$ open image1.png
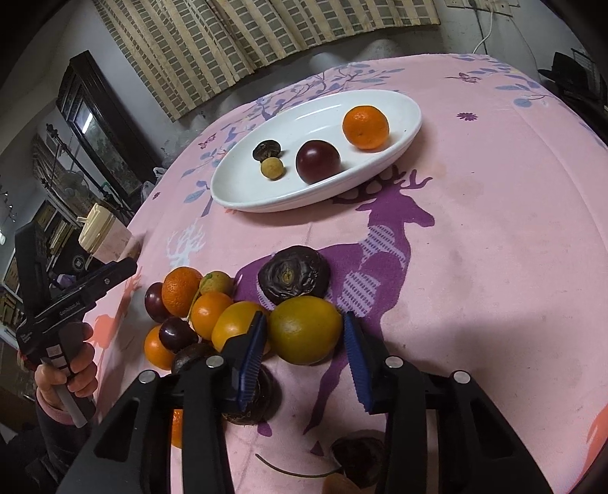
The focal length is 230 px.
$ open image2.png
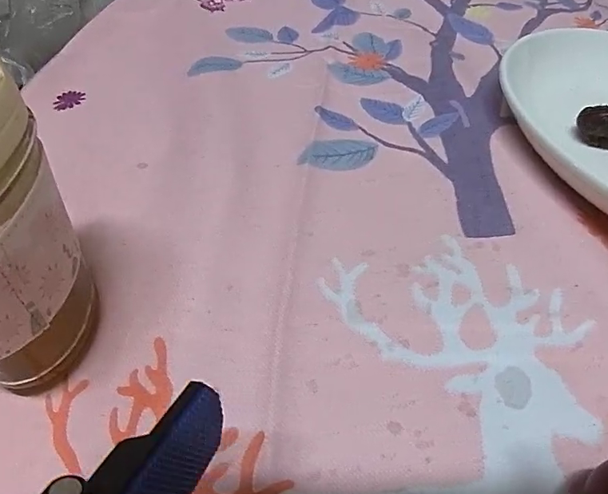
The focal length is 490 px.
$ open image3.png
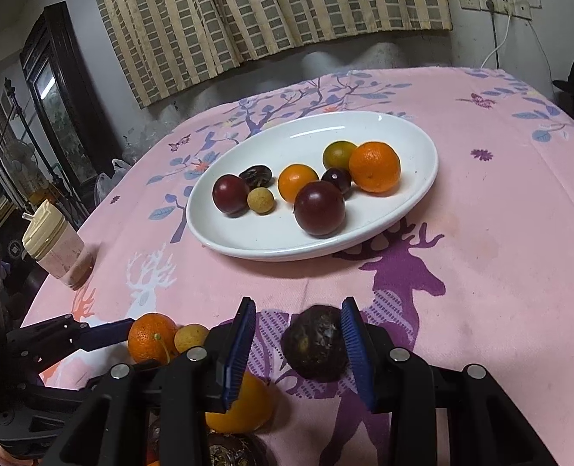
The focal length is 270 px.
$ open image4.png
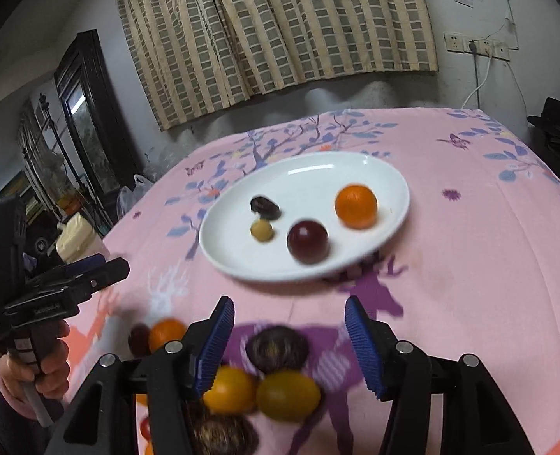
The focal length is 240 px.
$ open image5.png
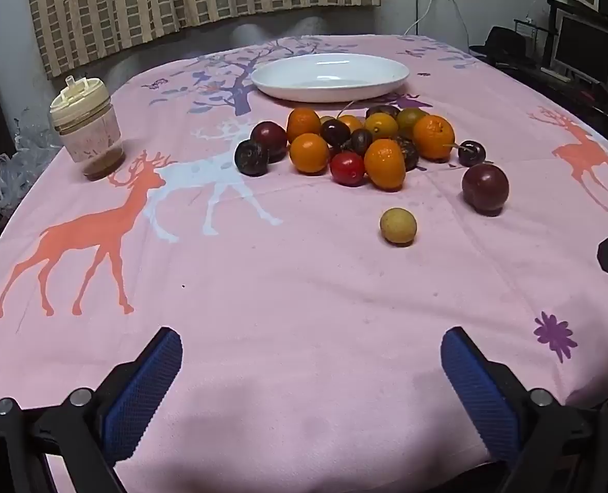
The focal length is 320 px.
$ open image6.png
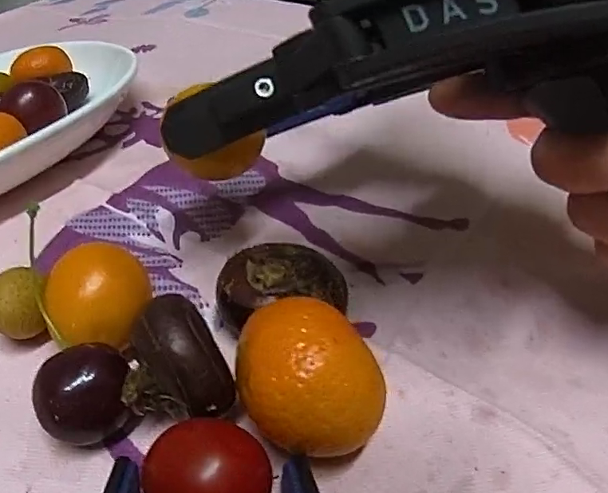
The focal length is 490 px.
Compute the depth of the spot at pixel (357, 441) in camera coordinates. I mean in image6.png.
0.109 metres
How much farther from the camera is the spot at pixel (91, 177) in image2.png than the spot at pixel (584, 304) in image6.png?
0.073 metres
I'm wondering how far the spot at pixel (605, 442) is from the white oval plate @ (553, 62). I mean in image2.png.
0.260 metres
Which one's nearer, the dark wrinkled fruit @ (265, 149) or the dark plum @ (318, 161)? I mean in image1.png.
The dark plum
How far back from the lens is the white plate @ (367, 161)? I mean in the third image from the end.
0.314 metres
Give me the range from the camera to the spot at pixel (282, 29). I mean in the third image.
0.730 metres
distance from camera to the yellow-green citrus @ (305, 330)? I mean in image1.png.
0.110 metres
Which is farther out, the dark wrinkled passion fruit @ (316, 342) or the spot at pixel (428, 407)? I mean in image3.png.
The dark wrinkled passion fruit @ (316, 342)
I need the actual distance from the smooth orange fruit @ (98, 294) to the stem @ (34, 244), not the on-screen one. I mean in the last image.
0.075 metres
